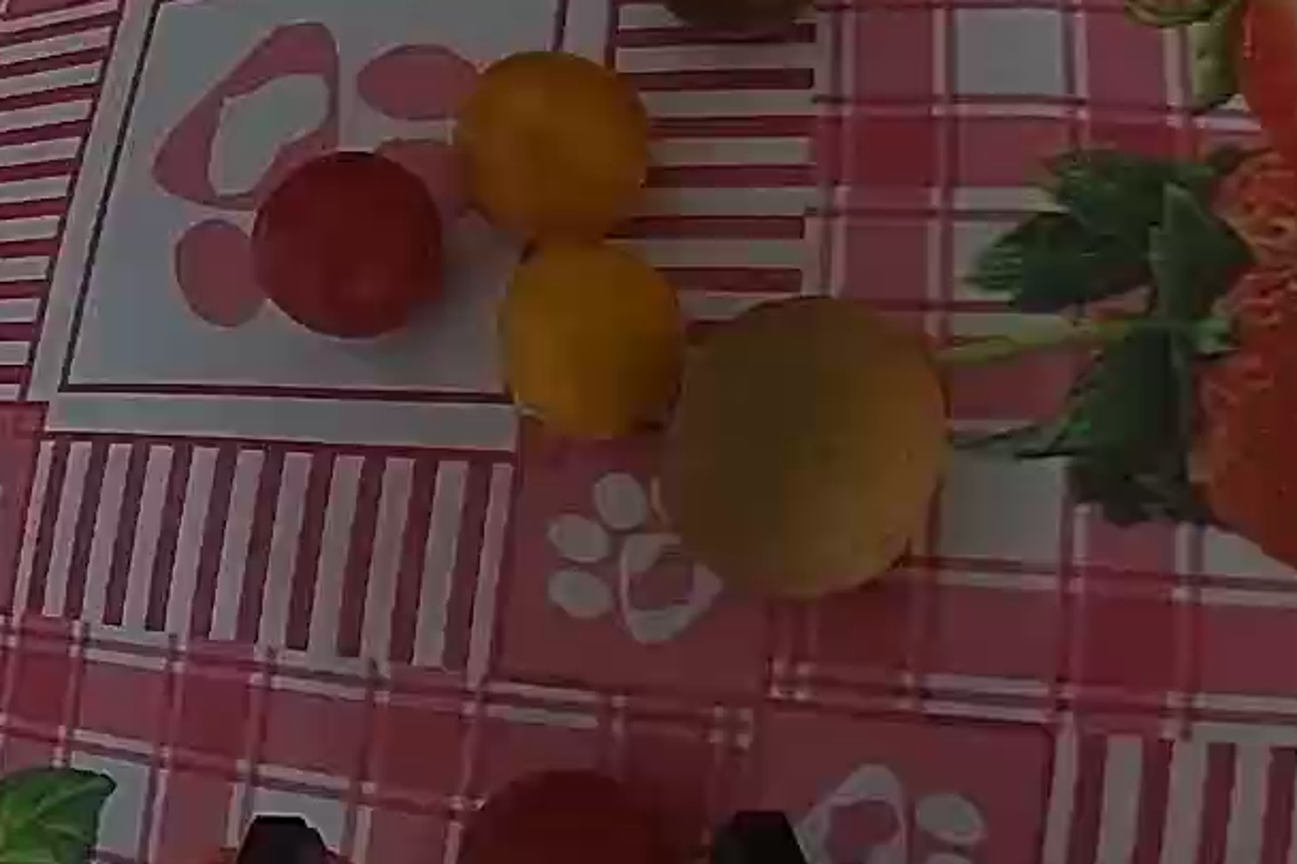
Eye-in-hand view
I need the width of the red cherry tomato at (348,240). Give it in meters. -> 0.021 meters.
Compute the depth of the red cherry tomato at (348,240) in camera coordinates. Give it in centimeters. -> 14.0 centimeters.
